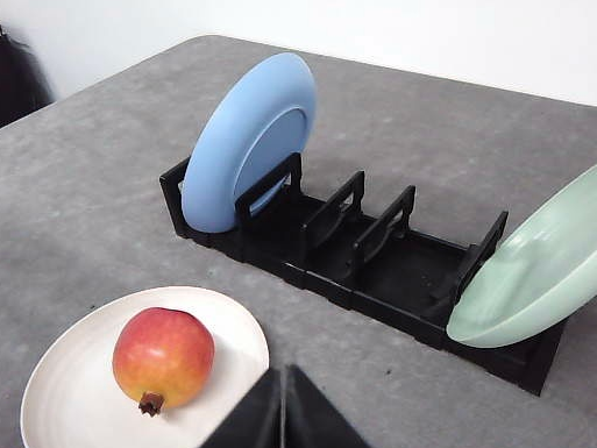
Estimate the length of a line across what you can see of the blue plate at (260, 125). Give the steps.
Real size ≈ 18.0 cm
Opposite edges: (184, 212), (309, 71)
Size in pixels = √((309 − 184)² + (212 − 71)²) = 188 px
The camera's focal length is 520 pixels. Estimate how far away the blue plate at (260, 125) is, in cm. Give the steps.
Distance from the camera = focal length × real size / size in pixels = 520 × 18.0 / 188 = 49.8 cm
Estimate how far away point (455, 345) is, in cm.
43.2
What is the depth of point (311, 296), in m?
0.51
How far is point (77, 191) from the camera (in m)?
0.70
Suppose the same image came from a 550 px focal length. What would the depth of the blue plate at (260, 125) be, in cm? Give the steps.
Distance from the camera = focal length × real size / size in pixels = 550 × 18.0 / 188 = 52.7 cm
